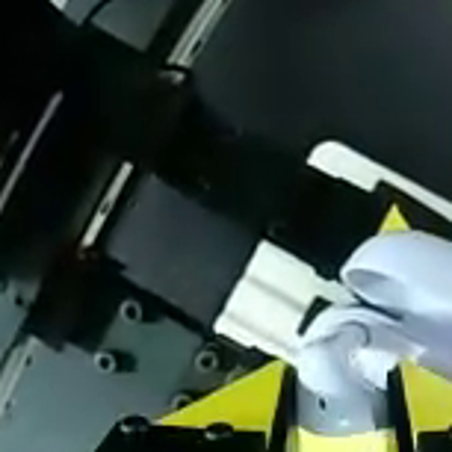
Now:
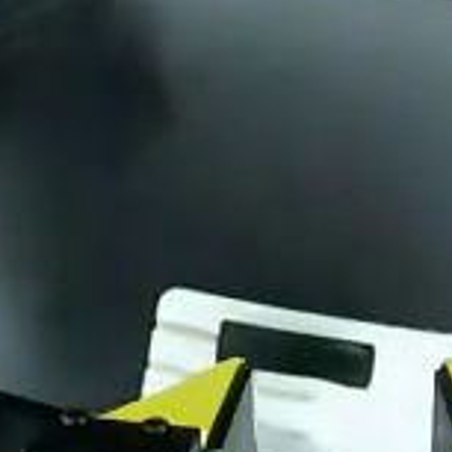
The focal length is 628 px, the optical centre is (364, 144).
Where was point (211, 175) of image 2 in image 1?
[393, 54]
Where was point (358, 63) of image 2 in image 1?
out of view
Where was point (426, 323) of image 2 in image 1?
out of view
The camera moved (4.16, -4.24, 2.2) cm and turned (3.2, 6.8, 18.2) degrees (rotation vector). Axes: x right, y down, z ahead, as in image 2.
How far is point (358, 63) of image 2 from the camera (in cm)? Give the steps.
Match in image 1: out of view, so can't triangulate
Depth by eye ≈ 33.7 cm
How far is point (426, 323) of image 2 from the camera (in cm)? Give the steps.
Match in image 1: out of view, so can't triangulate
Depth by eye ≈ 29.8 cm
